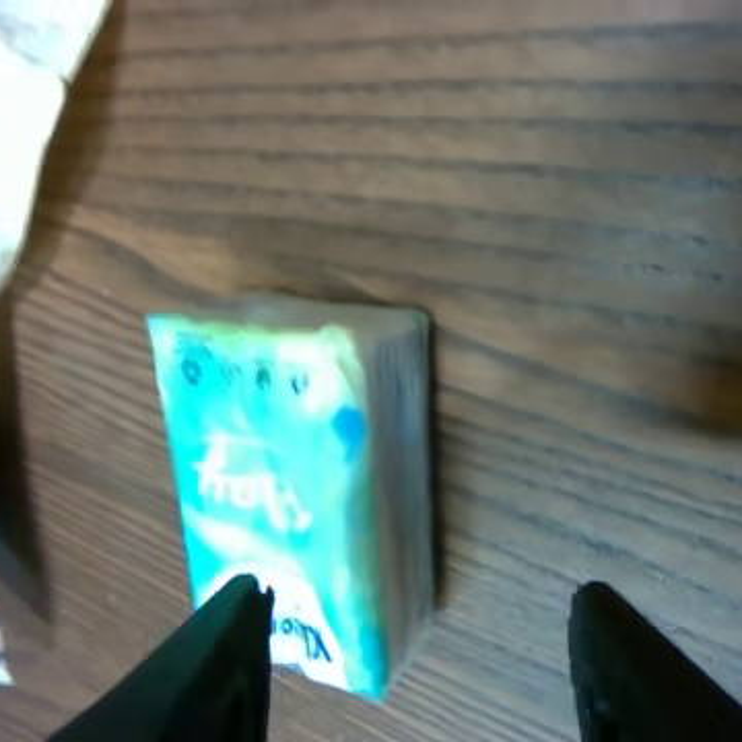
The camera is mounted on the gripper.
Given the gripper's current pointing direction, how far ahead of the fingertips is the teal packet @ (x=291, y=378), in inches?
1.2
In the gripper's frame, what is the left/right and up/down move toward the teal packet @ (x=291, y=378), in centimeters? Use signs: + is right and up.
-2.5, 2.2
